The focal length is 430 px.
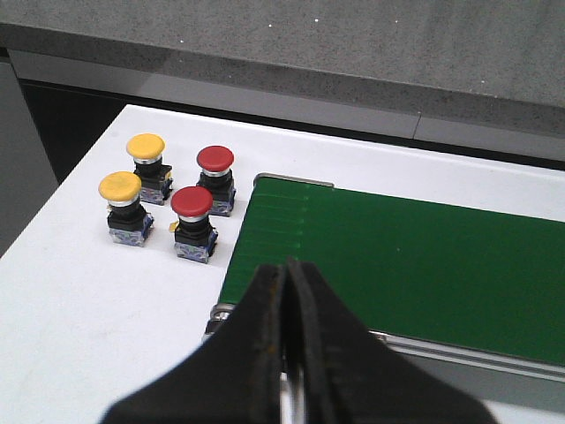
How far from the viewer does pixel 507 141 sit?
576 millimetres

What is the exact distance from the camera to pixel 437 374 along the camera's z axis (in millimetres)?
343

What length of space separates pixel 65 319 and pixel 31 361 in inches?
1.64

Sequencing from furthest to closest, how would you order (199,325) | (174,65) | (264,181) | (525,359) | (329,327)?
(174,65) → (264,181) → (199,325) → (525,359) → (329,327)

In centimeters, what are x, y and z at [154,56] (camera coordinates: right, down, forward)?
(-17.1, -18.2, 58.2)

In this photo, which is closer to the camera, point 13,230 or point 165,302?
point 165,302

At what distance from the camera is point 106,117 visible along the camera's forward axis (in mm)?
677

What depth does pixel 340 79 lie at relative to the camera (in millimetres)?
552

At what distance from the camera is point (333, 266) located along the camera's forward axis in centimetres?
36.5

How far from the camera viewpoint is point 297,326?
95mm

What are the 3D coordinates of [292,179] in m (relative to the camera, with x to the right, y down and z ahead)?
(0.009, -0.014, 0.437)

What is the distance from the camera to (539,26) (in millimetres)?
703

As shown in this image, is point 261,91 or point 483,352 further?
point 261,91

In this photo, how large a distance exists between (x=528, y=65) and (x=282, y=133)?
0.346 metres

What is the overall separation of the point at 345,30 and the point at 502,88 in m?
0.232

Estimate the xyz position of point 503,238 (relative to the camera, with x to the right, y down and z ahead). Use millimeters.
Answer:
(199, 41, 398)

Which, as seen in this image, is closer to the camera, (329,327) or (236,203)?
(329,327)

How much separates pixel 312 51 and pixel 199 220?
1.002 ft

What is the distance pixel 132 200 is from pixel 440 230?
11.30 inches

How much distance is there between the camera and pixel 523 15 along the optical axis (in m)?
0.733

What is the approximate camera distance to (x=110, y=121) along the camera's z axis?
2.234ft

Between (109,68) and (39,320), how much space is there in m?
0.365

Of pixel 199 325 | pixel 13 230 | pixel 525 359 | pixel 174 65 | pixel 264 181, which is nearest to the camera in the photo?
pixel 525 359
